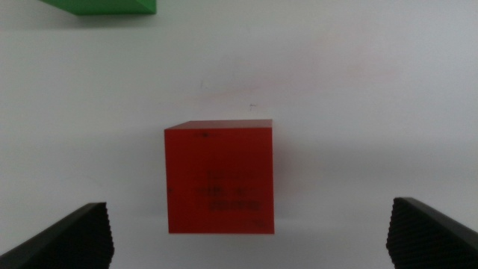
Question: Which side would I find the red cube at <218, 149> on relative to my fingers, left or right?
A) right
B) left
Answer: B

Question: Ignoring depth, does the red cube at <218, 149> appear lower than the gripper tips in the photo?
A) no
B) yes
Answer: A

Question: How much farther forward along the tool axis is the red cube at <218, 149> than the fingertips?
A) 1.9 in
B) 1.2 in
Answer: B

